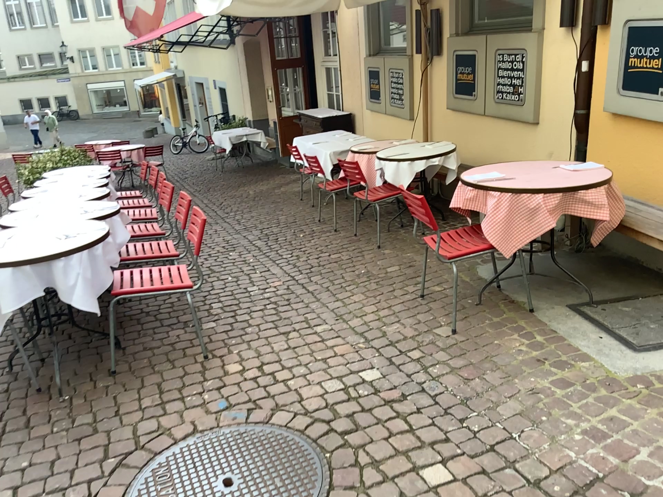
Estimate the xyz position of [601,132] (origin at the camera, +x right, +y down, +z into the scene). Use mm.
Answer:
(1898, -806, 3805)

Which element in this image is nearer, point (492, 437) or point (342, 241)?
point (492, 437)

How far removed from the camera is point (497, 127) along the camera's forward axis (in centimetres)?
489

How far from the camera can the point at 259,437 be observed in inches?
88.5

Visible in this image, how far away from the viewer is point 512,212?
2.88 m

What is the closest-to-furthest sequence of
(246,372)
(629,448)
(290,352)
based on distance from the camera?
(629,448) < (246,372) < (290,352)

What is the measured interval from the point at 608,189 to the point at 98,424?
272 centimetres

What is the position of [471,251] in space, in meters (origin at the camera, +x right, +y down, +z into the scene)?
(0.77, 0.01, 2.92)

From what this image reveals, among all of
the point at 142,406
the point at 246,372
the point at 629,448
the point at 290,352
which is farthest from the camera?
the point at 290,352

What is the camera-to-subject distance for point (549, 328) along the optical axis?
2.87 m

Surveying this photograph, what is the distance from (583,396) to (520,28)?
320 cm

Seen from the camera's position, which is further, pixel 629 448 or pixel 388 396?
pixel 388 396

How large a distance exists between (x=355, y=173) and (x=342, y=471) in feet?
10.2

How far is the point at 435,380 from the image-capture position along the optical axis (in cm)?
256

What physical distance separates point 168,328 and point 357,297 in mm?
1225

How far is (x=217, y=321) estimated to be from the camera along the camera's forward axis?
348 cm

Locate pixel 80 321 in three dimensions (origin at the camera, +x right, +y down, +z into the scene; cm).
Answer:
(-157, 46, 353)

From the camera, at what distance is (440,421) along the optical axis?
2244 millimetres

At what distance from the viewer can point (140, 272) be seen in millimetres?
3176

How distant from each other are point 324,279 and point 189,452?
6.72 ft

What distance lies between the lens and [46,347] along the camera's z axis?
327 centimetres

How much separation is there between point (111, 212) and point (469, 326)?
233cm

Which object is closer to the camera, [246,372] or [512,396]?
[512,396]
